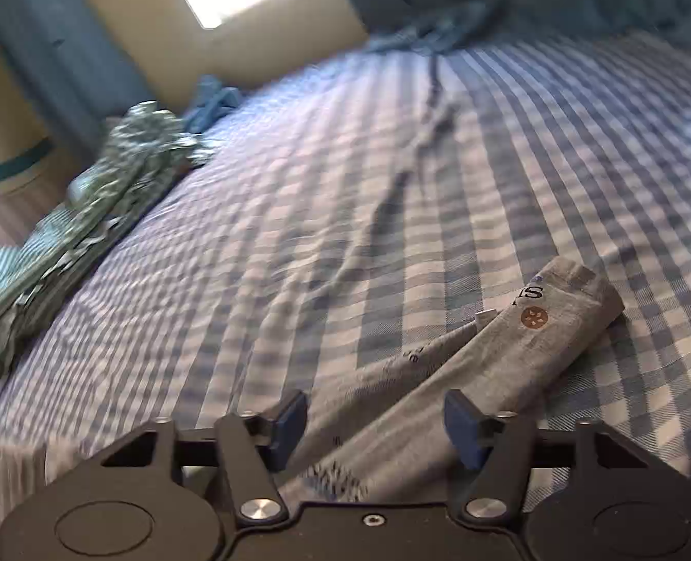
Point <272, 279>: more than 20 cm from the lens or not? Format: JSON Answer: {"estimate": true}
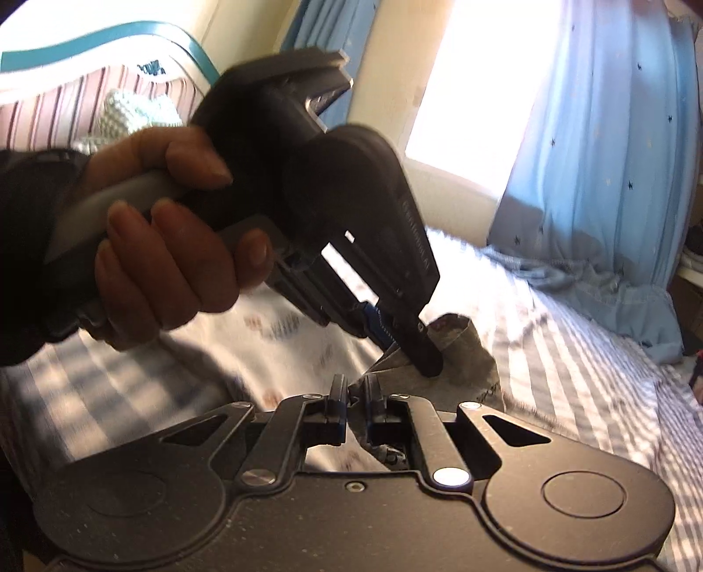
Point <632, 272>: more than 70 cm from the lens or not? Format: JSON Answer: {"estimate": true}
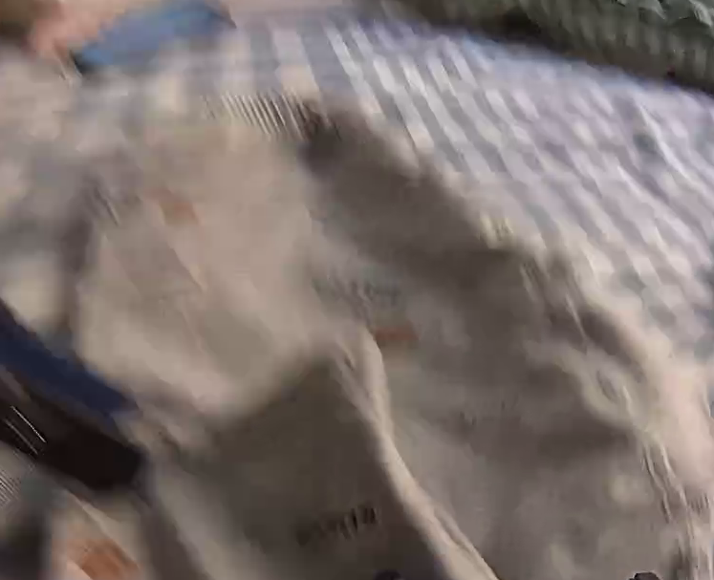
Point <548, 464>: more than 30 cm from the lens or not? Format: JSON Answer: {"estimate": false}
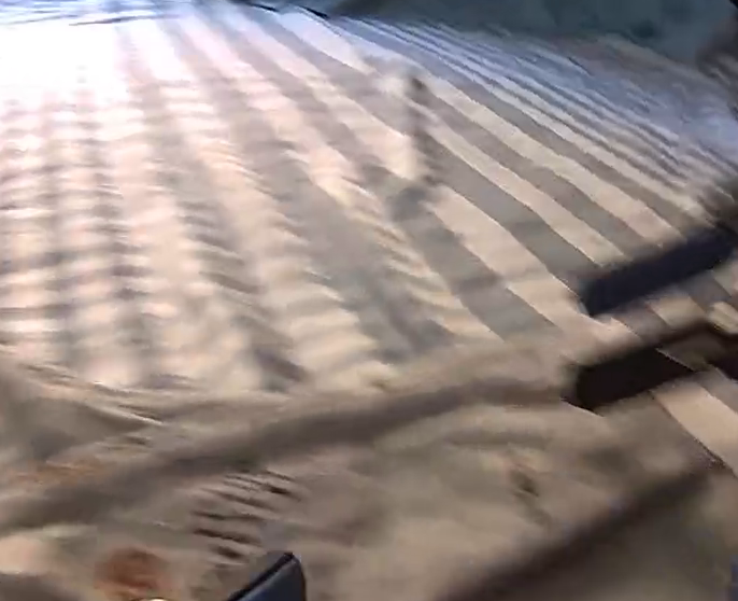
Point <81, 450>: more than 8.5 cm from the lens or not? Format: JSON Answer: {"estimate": true}
